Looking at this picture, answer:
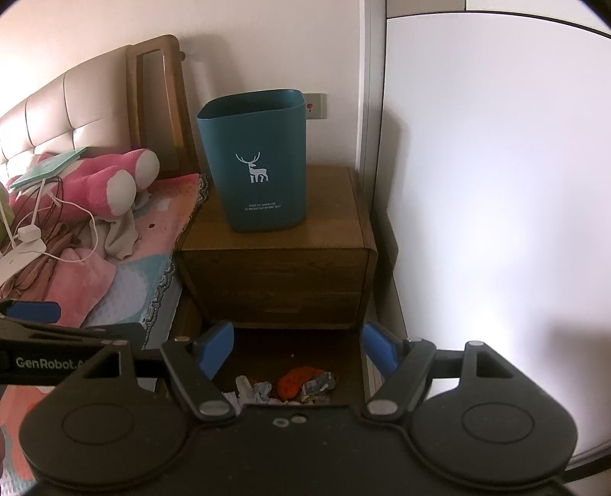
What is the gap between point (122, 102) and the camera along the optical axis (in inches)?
23.10

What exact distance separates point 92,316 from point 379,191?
856 mm

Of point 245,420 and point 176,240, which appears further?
point 176,240

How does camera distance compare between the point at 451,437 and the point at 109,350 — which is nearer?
the point at 451,437

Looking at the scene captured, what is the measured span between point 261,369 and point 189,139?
790mm

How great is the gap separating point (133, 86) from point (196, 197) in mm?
420

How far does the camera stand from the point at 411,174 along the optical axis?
0.521 meters

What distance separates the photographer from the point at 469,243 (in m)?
0.320

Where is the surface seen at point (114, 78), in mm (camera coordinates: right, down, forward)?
(-539, -547, 527)

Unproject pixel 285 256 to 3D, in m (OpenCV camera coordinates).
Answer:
(-0.029, -0.018, 0.637)

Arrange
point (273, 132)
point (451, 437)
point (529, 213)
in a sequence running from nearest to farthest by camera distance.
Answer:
point (451, 437)
point (529, 213)
point (273, 132)

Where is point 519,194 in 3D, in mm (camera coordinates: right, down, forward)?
(226, -72, 205)

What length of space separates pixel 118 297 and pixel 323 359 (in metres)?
0.691

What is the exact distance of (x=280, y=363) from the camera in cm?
91.6

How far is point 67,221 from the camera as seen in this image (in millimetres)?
491

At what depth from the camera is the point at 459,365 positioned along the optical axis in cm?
8.0

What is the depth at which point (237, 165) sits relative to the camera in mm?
501

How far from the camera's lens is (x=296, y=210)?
24.29 inches

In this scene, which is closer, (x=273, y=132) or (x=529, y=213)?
(x=529, y=213)

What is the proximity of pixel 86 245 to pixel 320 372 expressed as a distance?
802 millimetres

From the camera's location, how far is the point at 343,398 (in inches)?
32.20

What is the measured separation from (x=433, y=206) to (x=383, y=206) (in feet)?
1.127

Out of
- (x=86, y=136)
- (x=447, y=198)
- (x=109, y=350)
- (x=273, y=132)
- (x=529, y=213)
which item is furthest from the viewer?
(x=86, y=136)
